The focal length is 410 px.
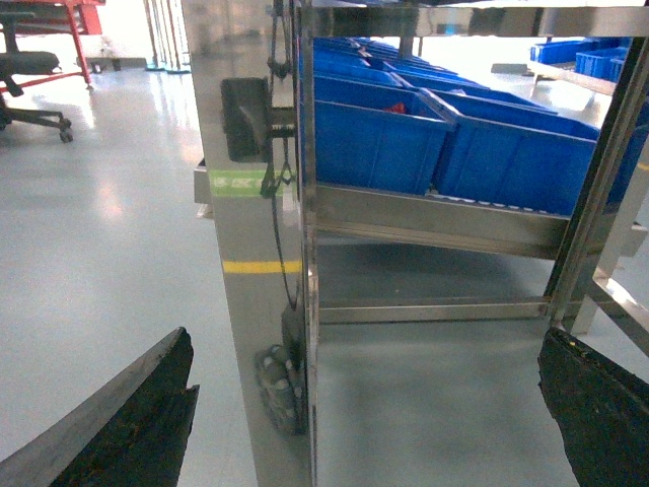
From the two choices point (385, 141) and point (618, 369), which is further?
point (385, 141)

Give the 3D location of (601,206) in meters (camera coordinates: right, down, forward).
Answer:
(0.506, -0.086, 0.759)

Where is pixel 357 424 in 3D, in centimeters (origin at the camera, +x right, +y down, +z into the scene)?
(4.3, 30.9, 72.2)

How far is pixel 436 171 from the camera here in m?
0.901

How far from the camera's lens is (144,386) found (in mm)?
76

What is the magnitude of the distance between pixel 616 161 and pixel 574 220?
0.143 metres

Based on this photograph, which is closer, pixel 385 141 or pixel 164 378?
pixel 164 378

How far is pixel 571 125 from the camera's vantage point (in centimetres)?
109.7

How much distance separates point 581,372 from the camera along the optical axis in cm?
8.4

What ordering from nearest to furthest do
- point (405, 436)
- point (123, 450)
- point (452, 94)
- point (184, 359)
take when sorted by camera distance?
point (123, 450)
point (184, 359)
point (405, 436)
point (452, 94)

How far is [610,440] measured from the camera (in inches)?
3.00

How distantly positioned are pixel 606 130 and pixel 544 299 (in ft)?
1.282

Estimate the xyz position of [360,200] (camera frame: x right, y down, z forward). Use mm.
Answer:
(55, -105, 827)

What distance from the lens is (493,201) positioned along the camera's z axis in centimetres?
91.2

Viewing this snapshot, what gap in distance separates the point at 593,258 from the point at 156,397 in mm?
892

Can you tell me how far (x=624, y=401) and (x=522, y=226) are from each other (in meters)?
0.884

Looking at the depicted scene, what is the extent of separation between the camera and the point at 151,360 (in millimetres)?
83

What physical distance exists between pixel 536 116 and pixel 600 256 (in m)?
0.536

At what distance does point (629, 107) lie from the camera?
0.693 metres

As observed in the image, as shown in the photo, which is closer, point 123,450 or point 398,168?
point 123,450

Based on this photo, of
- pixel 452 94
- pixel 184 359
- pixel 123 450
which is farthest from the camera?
pixel 452 94

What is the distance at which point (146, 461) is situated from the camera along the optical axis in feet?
0.252
